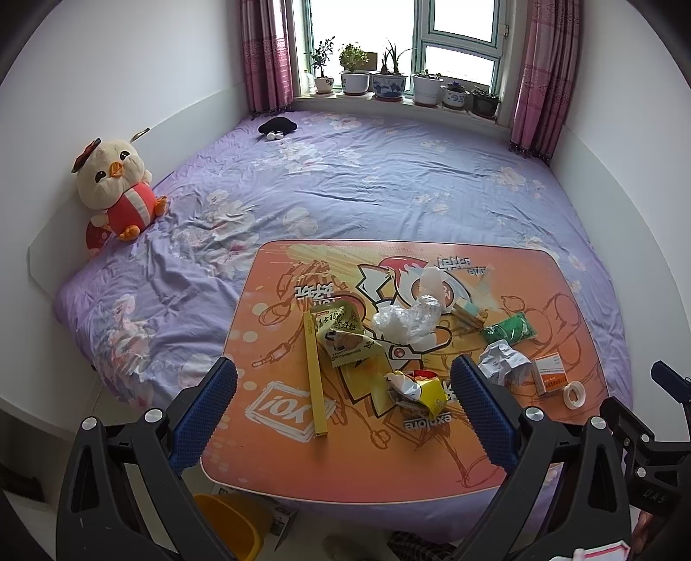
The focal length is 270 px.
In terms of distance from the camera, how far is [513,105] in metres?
1.120

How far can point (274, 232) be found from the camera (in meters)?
0.835

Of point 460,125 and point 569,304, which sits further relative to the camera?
point 460,125

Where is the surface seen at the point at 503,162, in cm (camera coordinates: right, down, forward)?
(89.6, -68.3, 118.4)

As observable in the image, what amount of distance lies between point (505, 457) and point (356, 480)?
8.46 inches

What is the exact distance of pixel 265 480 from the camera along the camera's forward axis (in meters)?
0.212

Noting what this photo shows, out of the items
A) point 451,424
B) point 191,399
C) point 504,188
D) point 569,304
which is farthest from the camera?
point 504,188

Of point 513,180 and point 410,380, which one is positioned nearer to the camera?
point 410,380

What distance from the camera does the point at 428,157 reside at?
118.3 cm

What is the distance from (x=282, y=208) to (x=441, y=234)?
559mm

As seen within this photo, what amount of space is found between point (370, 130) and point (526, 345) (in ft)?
4.836

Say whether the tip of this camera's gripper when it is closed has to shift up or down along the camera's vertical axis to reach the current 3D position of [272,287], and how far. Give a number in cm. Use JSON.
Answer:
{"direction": "up", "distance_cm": 3.0}

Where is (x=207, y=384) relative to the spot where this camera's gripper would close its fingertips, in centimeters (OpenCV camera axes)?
(-5.3, 0.4, -4.3)

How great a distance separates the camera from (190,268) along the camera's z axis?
0.740 m

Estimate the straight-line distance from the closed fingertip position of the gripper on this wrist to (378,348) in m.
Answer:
0.167

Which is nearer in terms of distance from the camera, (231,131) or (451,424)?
(451,424)

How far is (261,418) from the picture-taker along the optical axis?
0.258 metres

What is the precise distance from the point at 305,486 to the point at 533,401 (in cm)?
28.6

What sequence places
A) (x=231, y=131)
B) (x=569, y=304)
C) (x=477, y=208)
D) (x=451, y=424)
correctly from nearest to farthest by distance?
1. (x=451, y=424)
2. (x=569, y=304)
3. (x=477, y=208)
4. (x=231, y=131)

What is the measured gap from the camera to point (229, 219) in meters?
0.885

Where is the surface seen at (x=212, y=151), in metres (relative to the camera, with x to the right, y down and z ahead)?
(-0.775, -0.779, 1.279)

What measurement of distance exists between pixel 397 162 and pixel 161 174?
1.228m

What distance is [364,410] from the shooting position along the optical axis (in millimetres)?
265

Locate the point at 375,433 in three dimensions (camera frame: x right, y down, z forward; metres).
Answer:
(0.033, 0.158, 0.247)

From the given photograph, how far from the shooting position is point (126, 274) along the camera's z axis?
0.697 m

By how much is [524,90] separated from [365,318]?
164.2cm

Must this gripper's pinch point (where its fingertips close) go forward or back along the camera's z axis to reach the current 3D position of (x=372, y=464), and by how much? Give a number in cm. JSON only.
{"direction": "forward", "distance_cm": 9.5}
